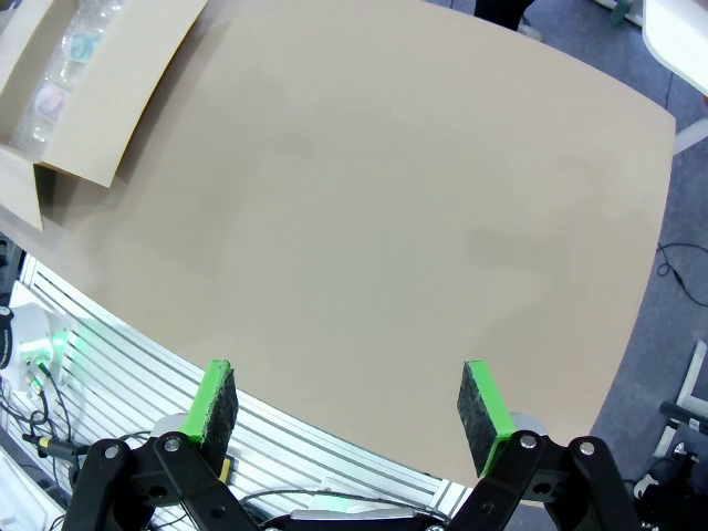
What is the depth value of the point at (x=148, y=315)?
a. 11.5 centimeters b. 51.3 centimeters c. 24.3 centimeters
b

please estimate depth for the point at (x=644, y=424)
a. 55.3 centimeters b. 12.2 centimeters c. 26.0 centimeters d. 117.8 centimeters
d

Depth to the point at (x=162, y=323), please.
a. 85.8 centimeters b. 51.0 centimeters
b

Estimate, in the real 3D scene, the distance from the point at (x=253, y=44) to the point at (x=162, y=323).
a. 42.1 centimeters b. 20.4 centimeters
a

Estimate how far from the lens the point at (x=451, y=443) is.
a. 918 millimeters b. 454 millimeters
b

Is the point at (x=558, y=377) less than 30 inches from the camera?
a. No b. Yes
b

